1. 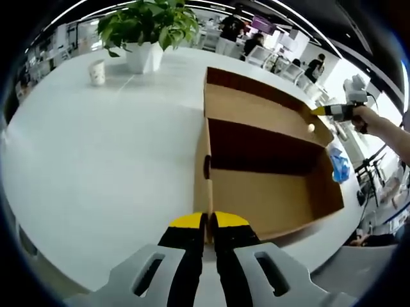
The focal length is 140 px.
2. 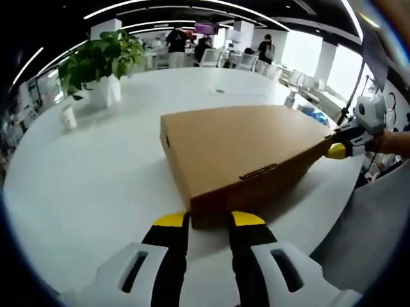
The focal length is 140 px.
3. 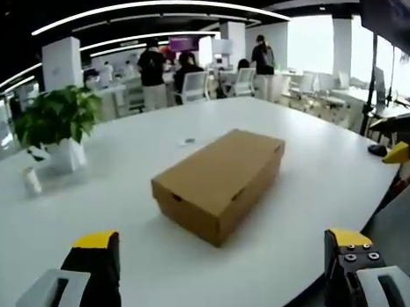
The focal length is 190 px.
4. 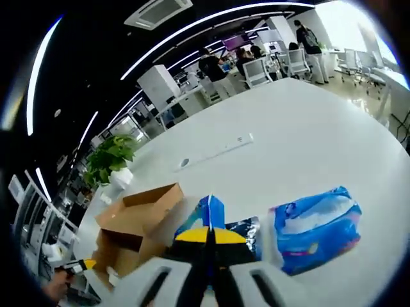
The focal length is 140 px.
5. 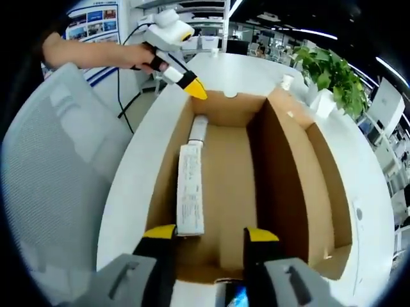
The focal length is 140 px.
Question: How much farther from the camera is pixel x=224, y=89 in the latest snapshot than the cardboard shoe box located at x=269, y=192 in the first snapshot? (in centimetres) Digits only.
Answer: 20.2

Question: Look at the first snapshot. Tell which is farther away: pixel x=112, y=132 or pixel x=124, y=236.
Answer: pixel x=112, y=132

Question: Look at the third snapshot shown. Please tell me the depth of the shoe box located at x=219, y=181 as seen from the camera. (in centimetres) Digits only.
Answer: 32.0

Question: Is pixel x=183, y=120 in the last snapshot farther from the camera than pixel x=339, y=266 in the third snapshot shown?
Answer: yep

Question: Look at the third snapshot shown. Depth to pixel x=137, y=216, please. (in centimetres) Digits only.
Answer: 37.4

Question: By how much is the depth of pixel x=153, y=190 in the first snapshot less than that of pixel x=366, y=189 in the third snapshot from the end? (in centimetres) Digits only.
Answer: 15.9

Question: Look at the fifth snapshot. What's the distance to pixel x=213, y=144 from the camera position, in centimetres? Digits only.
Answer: 26.7

